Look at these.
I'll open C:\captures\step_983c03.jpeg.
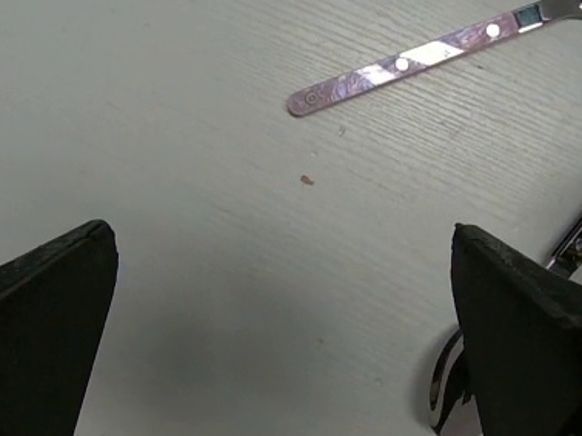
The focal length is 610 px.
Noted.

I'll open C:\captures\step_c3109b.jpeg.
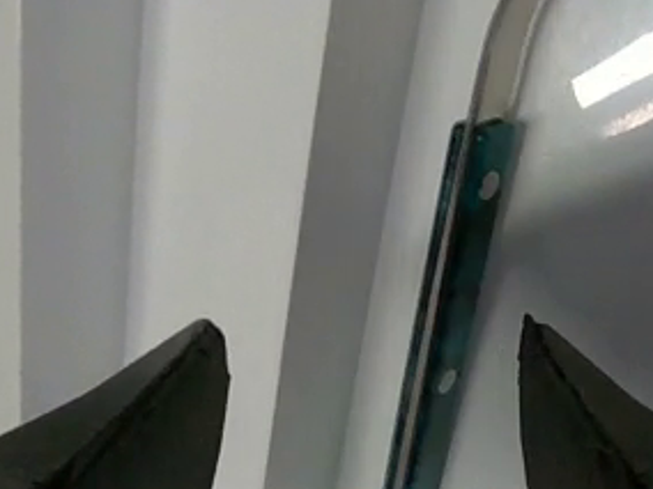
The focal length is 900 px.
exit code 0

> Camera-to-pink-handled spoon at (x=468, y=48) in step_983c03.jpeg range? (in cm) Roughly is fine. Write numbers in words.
Twenty-eight centimetres
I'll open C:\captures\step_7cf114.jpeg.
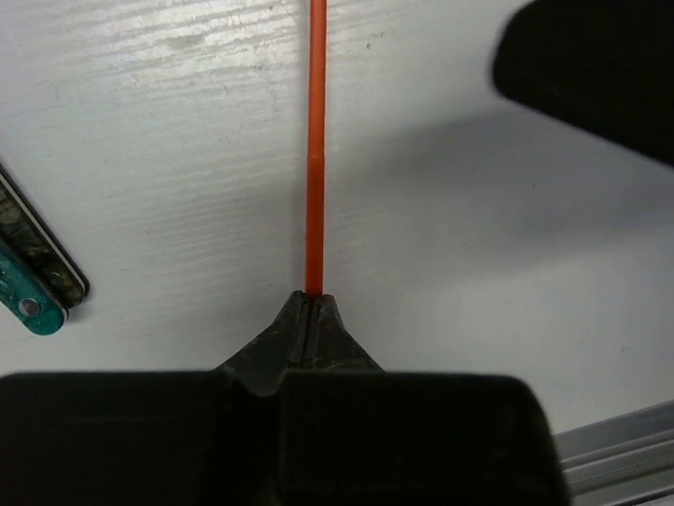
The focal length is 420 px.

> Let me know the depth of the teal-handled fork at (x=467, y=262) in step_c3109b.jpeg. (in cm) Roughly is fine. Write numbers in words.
Eighteen centimetres
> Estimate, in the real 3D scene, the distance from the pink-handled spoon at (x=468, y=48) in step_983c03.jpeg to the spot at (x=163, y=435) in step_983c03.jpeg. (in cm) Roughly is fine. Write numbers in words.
Twenty-four centimetres
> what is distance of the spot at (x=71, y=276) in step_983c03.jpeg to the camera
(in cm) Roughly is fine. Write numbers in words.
Twelve centimetres
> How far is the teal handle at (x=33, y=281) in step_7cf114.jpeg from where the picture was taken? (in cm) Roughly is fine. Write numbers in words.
Thirteen centimetres
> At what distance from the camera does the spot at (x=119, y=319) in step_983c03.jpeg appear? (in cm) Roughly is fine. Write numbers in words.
Thirty-one centimetres
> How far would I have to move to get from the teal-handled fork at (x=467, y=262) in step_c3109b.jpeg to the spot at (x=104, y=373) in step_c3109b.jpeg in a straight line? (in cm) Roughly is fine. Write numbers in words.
Thirteen centimetres
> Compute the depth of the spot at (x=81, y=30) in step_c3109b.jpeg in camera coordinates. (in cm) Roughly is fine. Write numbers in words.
Twenty-two centimetres
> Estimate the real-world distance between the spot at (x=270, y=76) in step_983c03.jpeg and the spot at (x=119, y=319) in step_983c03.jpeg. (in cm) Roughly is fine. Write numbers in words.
Fourteen centimetres
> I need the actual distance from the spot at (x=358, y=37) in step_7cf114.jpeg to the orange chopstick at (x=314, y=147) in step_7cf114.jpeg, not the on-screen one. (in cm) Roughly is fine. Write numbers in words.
Four centimetres
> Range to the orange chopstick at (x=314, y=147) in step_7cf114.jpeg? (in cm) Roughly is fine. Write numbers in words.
Fifteen centimetres
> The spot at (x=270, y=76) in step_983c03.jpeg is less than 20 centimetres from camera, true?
No
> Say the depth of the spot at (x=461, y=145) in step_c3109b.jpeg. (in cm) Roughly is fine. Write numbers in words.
Eighteen centimetres
